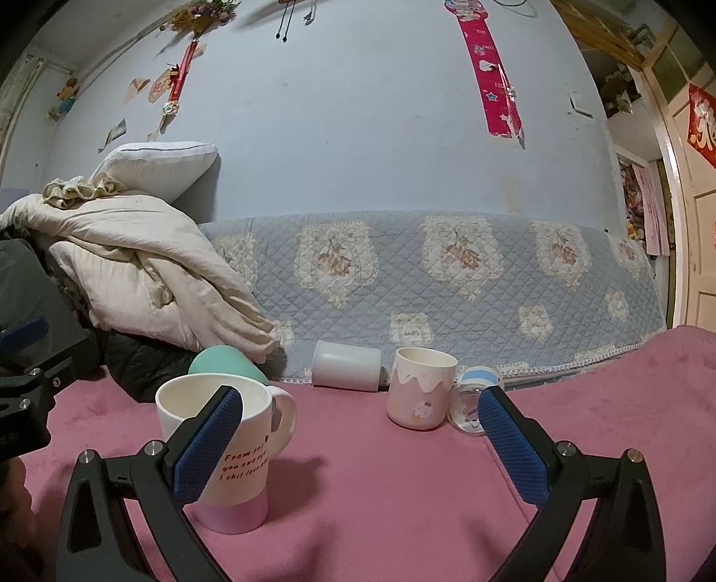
Compare the surface at column 369, row 370 with the surface at column 398, row 243: which one is closer to the camera?
Answer: surface at column 369, row 370
Compare the surface at column 557, row 364 with the surface at column 134, row 419: which one is closer to the camera?
Answer: surface at column 134, row 419
Compare the surface at column 249, row 440 with the surface at column 497, row 134: which one is closer to the camera?
Answer: surface at column 249, row 440
Report the depth value at the surface at column 241, row 529. Report lengths in centimeters. Digits only.
Answer: 13.2
dist the surface at column 557, row 364 to the surface at column 497, row 134 (centimeters)? Digits only.
Answer: 63.5
Between the surface at column 134, row 419 and the surface at column 249, row 440, what's the distance (centimeters)? Digits only.
Answer: 25.5
Find the distance between the surface at column 369, row 370 and the surface at column 241, row 529. Report lengths in centimeters. Digits only.
Answer: 31.4
